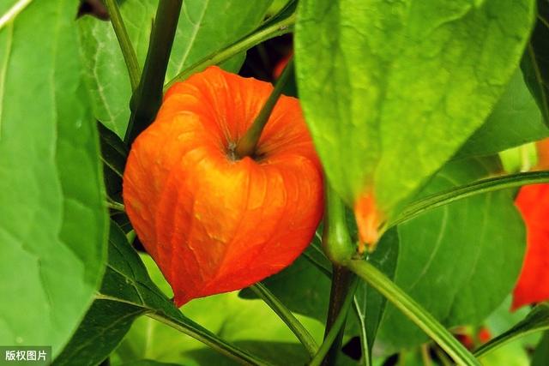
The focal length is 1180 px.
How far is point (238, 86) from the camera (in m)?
0.276
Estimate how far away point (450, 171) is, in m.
0.421
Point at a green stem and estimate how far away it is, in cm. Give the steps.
Pixel: (237, 47)
Opposite edges: (165, 87), (293, 20)
Span in the image = sqrt((293 - 165)^2 + (87 - 20)^2) = 144 px
Physical span: about 3.7 cm
Distance = focal length * physical span / span in the image = 1180 * 3.7 / 144 = 30.3 cm
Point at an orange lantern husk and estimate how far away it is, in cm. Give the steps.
Pixel: (222, 189)
Opposite edges: (215, 293), (229, 74)
Span in the image = sqrt((229 - 215)^2 + (293 - 74)^2) = 219 px
Physical span: about 4.7 cm
Distance = focal length * physical span / span in the image = 1180 * 4.7 / 219 = 25.3 cm
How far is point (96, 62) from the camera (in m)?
0.359
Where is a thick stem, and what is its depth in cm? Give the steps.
Pixel: (262, 117)
Opposite edges: (239, 158), (292, 57)
Span in the image = sqrt((292 - 239)^2 + (158 - 57)^2) = 114 px
Physical span: about 2.5 cm
Distance = focal length * physical span / span in the image = 1180 * 2.5 / 114 = 25.9 cm
